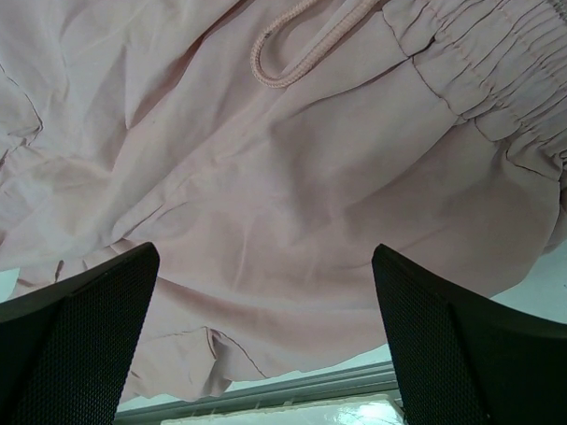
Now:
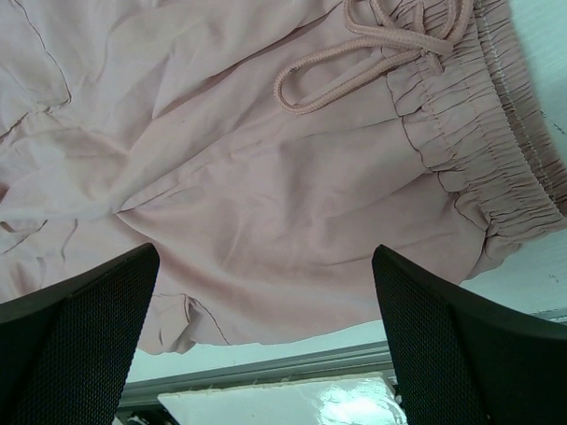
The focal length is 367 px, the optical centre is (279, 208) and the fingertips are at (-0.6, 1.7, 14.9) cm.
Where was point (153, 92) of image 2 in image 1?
[119, 96]
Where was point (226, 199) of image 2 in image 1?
[221, 210]
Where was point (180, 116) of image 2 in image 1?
[151, 117]
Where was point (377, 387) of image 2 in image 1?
[384, 410]
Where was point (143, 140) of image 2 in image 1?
[121, 156]
